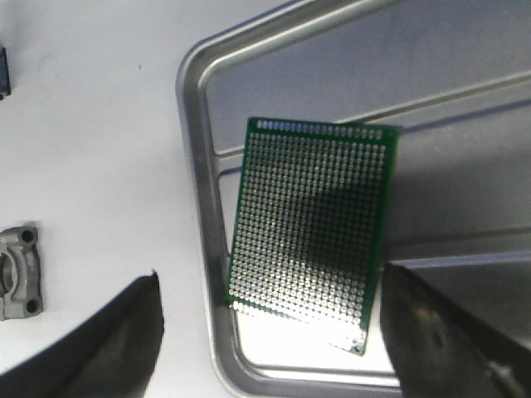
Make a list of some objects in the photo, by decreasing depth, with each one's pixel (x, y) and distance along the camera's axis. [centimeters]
- gray metal bracket: [20, 269]; 23.8 cm
- green perforated circuit board: [312, 198]; 15.3 cm
- metal compartment tray: [455, 75]; 13.0 cm

